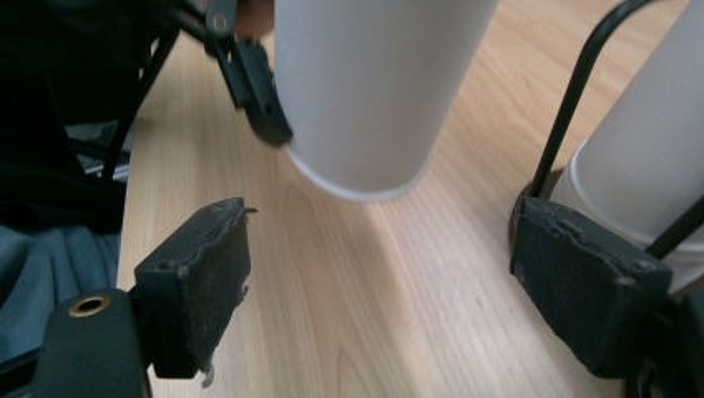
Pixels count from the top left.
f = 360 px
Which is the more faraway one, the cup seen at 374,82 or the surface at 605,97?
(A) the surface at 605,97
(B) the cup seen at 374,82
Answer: A
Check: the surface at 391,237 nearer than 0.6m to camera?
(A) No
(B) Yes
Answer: B
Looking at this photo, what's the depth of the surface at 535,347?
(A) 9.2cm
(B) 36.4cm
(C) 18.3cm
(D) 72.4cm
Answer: C
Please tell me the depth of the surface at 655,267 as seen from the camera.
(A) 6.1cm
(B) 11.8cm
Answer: A
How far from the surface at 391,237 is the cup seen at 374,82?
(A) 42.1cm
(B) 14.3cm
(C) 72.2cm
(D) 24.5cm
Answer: B
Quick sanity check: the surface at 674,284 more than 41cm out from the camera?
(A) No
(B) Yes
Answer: A
